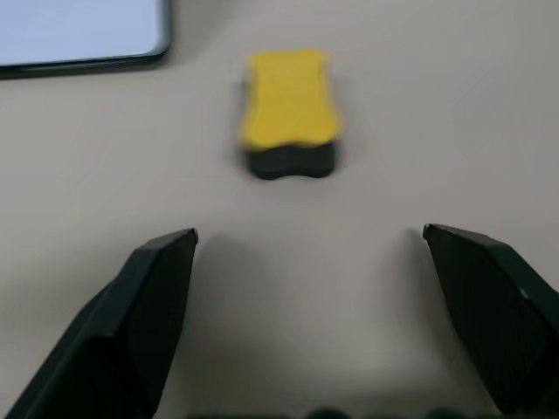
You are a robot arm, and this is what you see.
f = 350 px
Checking the surface at (263, 385) against the surface at (347, 153), the farther from the camera turns out to be the surface at (347, 153).
The estimated depth of the surface at (533, 312) from the camera is 0.059 m.
Looking through the camera, the surface at (316, 67) is about 0.130 m away.
The range from the camera to the surface at (271, 124) is 0.119 m.
The z-distance from the camera to the surface at (163, 261) is 0.074 m.
Along the camera's viewing axis, the surface at (304, 85) is 0.127 m out.
